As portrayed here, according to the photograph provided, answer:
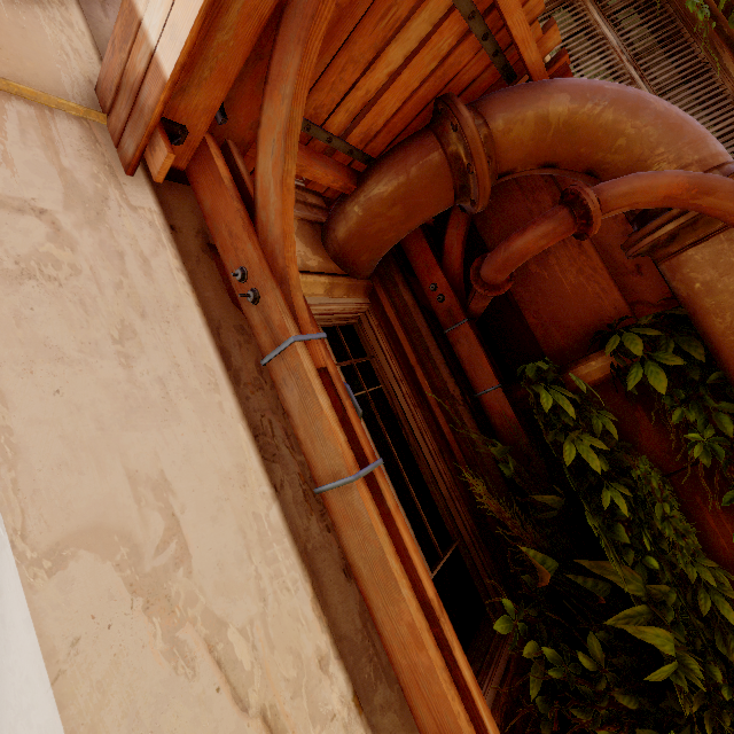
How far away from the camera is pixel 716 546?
2361mm

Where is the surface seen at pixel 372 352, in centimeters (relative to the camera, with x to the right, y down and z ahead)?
(4, -12, 312)

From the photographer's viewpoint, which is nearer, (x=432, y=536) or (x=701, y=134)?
(x=701, y=134)

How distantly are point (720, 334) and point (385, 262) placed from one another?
7.49 ft

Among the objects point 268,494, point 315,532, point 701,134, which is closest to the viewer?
point 268,494

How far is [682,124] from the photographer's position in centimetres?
201

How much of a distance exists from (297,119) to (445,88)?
1.34 metres

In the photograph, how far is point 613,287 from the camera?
269 cm

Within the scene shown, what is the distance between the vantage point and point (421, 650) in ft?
4.26

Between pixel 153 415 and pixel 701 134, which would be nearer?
pixel 153 415

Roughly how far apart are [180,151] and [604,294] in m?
2.81

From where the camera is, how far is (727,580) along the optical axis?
2.18m

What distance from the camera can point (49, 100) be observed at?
4.43 feet

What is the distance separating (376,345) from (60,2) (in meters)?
2.51

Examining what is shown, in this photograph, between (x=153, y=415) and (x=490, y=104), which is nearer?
(x=153, y=415)

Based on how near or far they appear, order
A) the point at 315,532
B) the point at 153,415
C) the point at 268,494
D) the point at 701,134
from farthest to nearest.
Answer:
the point at 701,134, the point at 315,532, the point at 268,494, the point at 153,415

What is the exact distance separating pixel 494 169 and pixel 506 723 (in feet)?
11.1

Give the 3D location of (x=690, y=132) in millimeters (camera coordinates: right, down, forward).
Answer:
(1767, -1279, 2002)

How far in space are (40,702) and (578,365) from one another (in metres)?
2.77

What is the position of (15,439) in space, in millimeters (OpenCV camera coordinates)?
(-872, 181, 910)

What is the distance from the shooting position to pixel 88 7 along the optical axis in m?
1.87

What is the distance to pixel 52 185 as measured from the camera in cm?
124

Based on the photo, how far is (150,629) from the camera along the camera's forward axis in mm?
942
